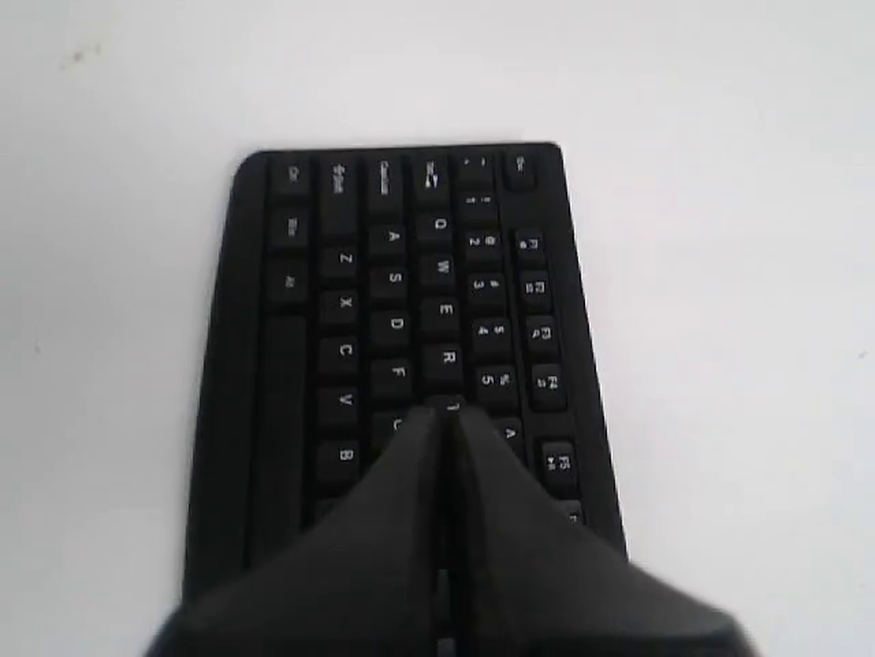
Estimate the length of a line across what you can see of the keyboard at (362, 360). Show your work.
Physical span ≈ 14.5 cm
Edges: (202, 378), (588, 335)
Apparent span = √((588 - 202)² + (378 - 335)²) = 388 px
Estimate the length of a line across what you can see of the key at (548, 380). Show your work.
Physical span ≈ 1.6 cm
Edges: (548, 364), (548, 409)
Apparent span = 409 - 364 = 45 px
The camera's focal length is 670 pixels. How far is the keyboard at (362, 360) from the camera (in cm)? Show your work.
Depth = focal length · physical span / apparent span = 670 · 14.5 / 388 = 25.0 cm
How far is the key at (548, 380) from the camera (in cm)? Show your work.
Depth = focal length · physical span / apparent span = 670 · 1.6 / 45 = 23.8 cm
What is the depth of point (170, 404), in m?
0.255
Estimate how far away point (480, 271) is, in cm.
26.5
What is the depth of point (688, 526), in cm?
25.2
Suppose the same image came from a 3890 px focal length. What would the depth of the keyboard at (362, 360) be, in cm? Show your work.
Depth = focal length · physical span / apparent span = 3890 · 14.5 / 388 = 145.4 cm
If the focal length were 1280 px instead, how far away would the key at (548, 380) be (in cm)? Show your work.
Depth = focal length · physical span / apparent span = 1280 · 1.6 / 45 = 45.5 cm
